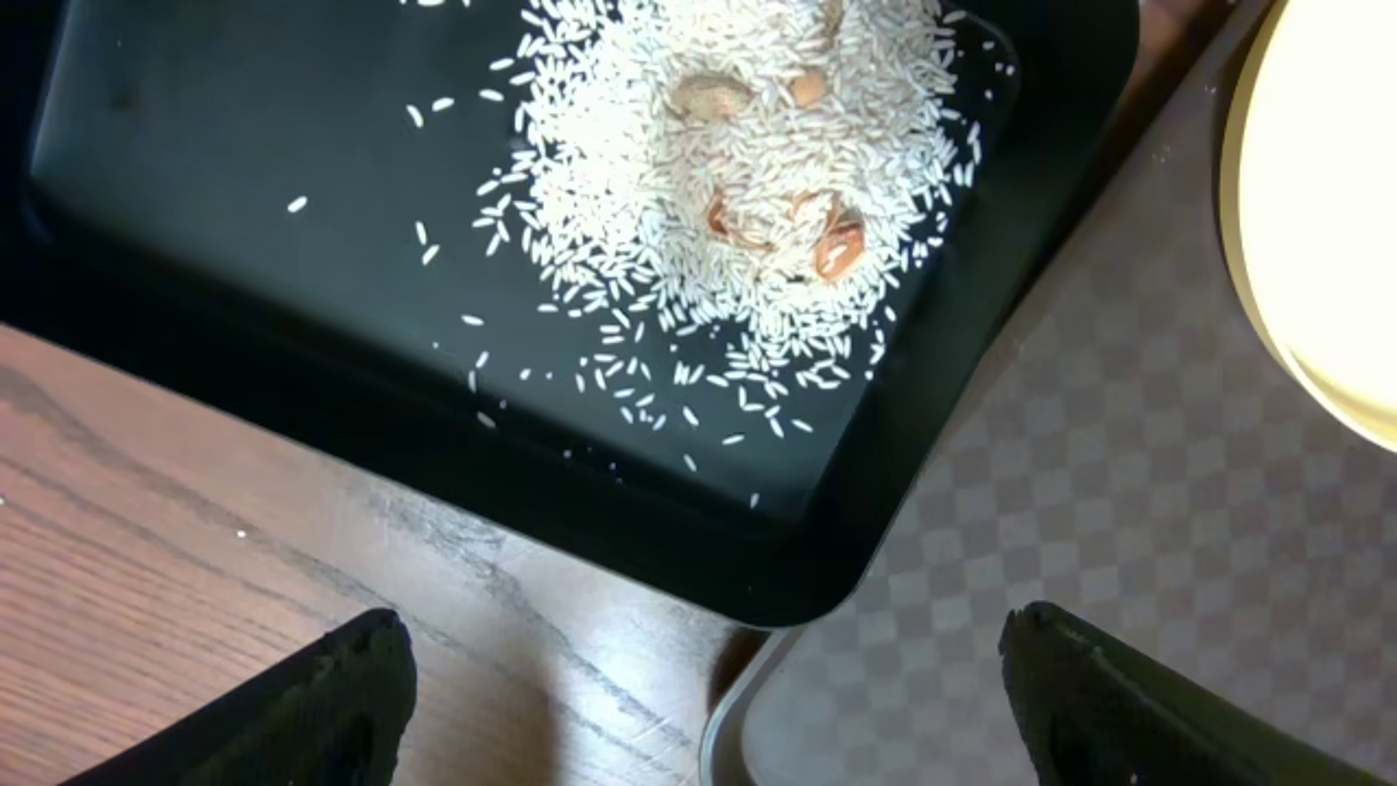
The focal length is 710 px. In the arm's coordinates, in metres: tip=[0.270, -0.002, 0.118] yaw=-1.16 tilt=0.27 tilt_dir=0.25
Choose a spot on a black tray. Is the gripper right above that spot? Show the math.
Black tray: at (273, 315)
Spot straight below the gripper: (683, 426)
Offset right in the picture ~ -0.121 m
Offset up in the picture ~ 0.034 m
Picture right, in the arm's axes = (cos(yaw), sin(yaw)) = (cos(-1.16), sin(-1.16)) = (0.399, -0.917)
Picture up, in the arm's axes = (-sin(yaw), cos(yaw)) = (0.917, 0.399)
Move = offset right * picture right + offset up * picture up = -0.121 * (0.399, -0.917) + 0.034 * (0.917, 0.399) = (-0.017, 0.125) m
Goal = tip + move = (0.270, -0.002) + (-0.017, 0.125) = (0.253, 0.123) m
Length of the move = sqrt((-0.017)**2 + 0.125**2) = 0.126 m
Lined up (within 0.02 m)? 0.126 >= 0.02, so no
